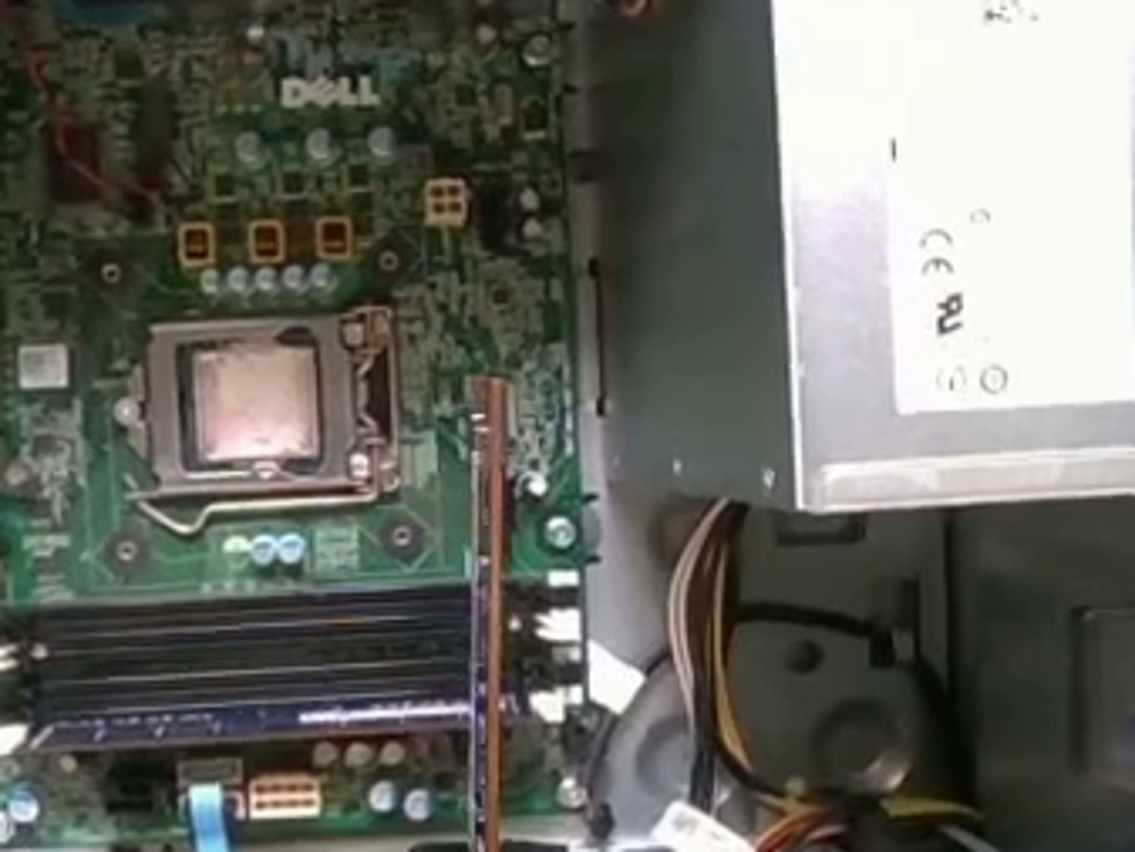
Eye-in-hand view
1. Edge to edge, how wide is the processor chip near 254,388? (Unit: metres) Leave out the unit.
0.03
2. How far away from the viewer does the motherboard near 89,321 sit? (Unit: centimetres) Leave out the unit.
36
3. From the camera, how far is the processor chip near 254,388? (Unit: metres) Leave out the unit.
0.36
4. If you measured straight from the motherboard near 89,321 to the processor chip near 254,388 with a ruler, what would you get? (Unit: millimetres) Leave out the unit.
49
